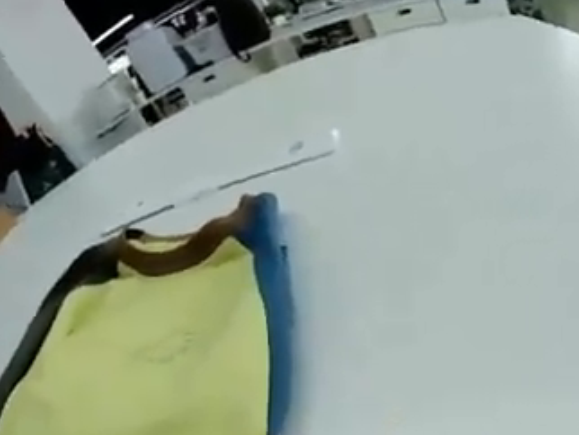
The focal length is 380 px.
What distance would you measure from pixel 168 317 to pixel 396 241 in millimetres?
135

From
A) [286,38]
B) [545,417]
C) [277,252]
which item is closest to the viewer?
[545,417]

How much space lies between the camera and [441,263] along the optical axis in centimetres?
18.2

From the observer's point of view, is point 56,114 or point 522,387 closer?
point 522,387

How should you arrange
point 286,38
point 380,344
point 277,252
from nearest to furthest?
point 380,344 → point 277,252 → point 286,38

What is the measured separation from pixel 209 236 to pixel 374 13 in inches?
78.99

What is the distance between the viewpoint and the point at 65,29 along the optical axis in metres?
2.479

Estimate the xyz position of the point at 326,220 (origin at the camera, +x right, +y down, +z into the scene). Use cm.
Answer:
(2.4, 0.1, 25.4)

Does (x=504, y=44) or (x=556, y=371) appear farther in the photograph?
(x=504, y=44)

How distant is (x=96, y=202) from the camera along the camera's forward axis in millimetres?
618

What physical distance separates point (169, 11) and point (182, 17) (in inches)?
44.55

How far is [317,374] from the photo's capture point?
0.507 ft

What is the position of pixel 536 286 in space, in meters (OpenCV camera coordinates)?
(0.113, 0.023, 0.146)

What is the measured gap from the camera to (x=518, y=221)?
18.4 centimetres

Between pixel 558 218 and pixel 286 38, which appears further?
pixel 286 38

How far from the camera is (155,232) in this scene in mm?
363

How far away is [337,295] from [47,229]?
709mm

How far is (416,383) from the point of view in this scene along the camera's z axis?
13.3 centimetres

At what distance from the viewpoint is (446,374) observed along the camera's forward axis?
13.0 cm

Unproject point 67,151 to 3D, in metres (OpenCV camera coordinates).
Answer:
(-1.440, -0.529, 2.233)

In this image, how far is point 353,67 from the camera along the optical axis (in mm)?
623

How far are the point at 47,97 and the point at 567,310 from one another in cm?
286.3

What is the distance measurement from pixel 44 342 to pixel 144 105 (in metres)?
2.283
